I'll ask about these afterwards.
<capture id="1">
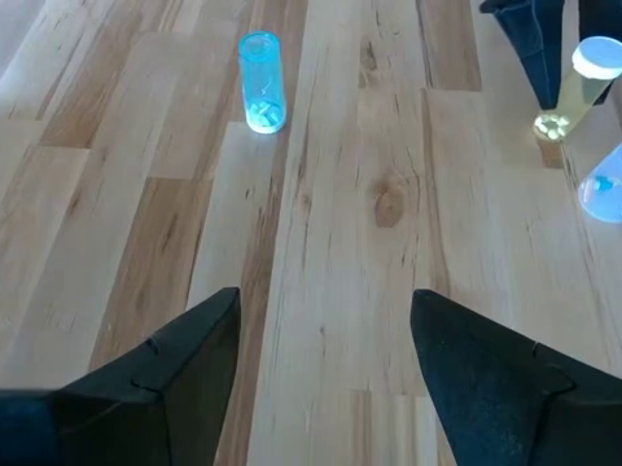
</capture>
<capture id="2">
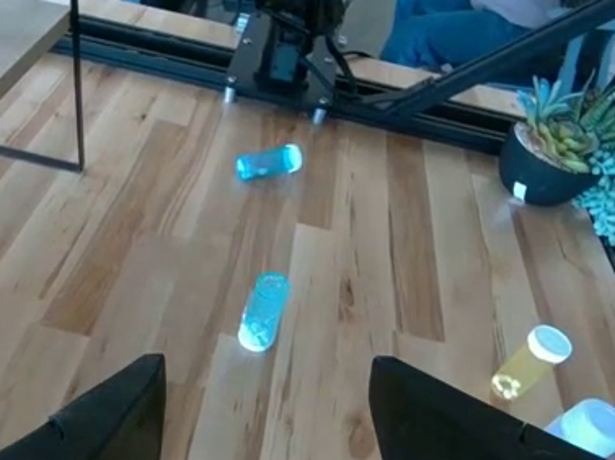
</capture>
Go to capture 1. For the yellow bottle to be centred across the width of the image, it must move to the left.
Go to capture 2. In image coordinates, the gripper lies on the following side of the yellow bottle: left.
